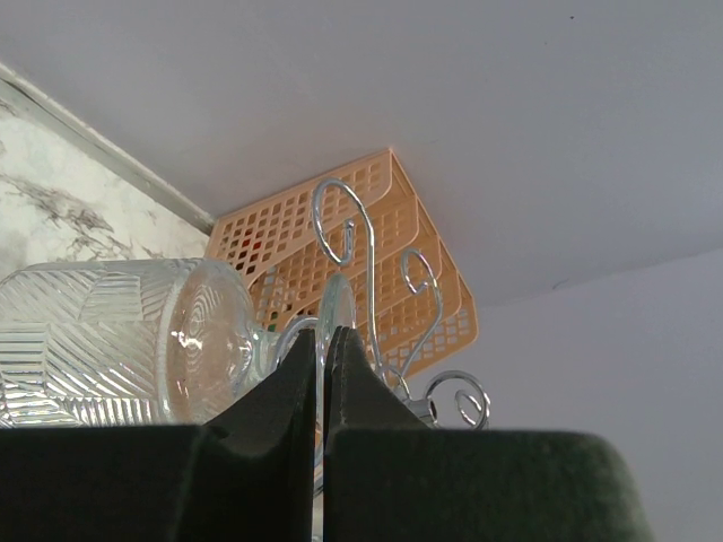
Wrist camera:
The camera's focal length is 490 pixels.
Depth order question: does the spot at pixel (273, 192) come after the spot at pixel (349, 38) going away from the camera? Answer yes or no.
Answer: Yes
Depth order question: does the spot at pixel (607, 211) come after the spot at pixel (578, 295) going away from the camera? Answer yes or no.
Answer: No
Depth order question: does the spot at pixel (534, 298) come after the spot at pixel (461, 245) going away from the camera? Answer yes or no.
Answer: Yes
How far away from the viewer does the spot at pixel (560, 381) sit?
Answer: In camera coordinates, the spot at pixel (560, 381) has a depth of 36.2 inches.
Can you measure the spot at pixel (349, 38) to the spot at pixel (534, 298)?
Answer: A string stretched from the spot at pixel (349, 38) to the spot at pixel (534, 298) would measure 27.8 inches.
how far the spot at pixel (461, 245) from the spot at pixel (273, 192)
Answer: In the real scene, the spot at pixel (461, 245) and the spot at pixel (273, 192) are separated by 13.1 inches, point to point.
